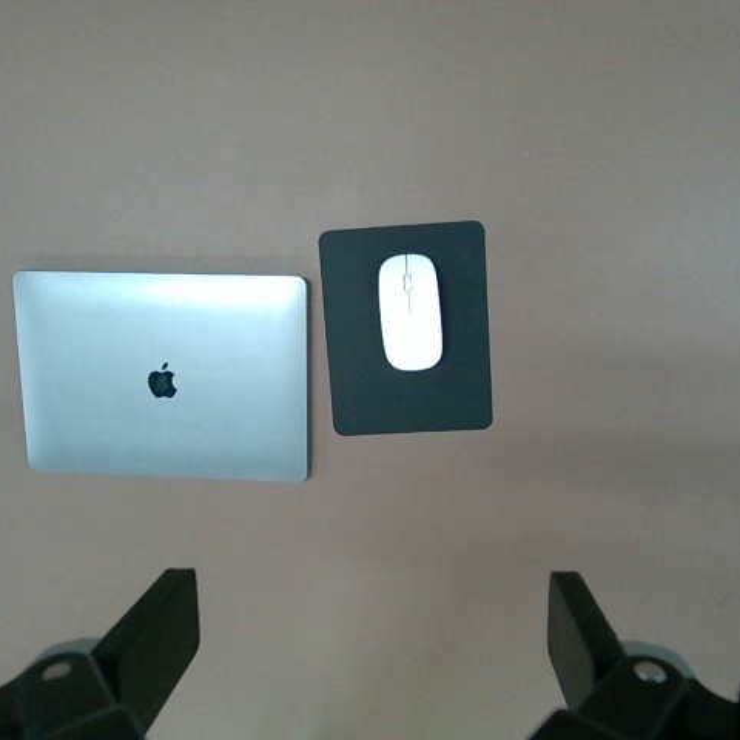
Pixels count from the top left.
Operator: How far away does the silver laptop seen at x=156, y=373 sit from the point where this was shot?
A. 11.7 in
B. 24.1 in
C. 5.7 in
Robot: B
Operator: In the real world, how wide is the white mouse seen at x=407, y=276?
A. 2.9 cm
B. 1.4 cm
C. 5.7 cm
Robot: C
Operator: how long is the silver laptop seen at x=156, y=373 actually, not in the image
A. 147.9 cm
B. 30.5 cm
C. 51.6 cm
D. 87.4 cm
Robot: B
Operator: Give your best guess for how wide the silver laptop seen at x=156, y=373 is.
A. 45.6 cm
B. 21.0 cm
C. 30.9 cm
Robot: B
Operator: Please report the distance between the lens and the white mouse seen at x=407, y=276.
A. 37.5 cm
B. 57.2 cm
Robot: B
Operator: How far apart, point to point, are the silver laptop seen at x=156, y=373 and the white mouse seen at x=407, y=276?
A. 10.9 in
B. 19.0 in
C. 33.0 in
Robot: A
